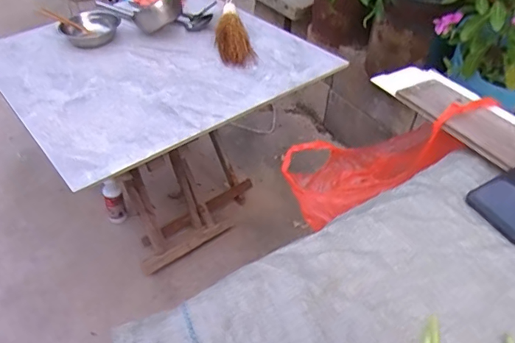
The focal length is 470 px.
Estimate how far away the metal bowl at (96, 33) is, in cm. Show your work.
Edge pixels: (64, 36), (119, 18)
Physical size ≈ 17.3 cm
Size in the image = √((119 − 64)² + (36 − 18)²) = 58 px
Depth = focal length × physical size ÷ size in the image = 470 × 17.3 ÷ 58 = 140.2 cm
